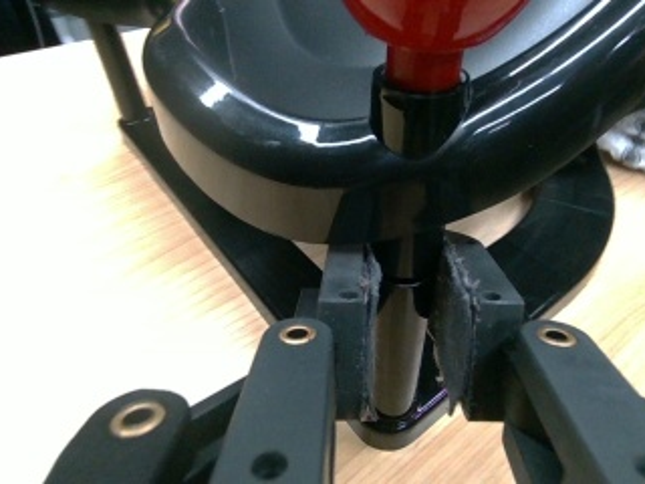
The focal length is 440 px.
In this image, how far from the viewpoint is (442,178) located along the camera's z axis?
3.09 inches

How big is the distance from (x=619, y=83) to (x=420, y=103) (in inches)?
1.61

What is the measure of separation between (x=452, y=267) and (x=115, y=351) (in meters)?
0.143

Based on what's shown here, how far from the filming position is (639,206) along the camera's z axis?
0.223 m

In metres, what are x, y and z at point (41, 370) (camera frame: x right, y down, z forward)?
(-0.104, 0.048, 0.171)

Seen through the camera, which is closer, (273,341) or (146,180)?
(273,341)

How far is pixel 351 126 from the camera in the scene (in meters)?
0.082

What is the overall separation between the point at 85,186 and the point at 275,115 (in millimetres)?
211

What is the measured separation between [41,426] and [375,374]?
119 millimetres

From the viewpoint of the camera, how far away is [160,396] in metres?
0.062

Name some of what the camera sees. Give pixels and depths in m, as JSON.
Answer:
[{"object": "red knob", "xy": [430, 25], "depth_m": 0.057}, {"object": "black post", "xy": [400, 341], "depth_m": 0.103}]

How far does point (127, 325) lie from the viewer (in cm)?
18.4

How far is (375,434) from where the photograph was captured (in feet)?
0.416

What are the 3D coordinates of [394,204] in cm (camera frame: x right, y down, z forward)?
(1.4, -0.7, 8.2)

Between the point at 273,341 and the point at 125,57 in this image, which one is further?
the point at 125,57

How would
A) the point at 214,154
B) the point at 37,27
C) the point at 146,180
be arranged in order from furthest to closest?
1. the point at 37,27
2. the point at 146,180
3. the point at 214,154

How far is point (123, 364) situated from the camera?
6.71 inches

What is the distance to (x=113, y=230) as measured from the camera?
0.228 m
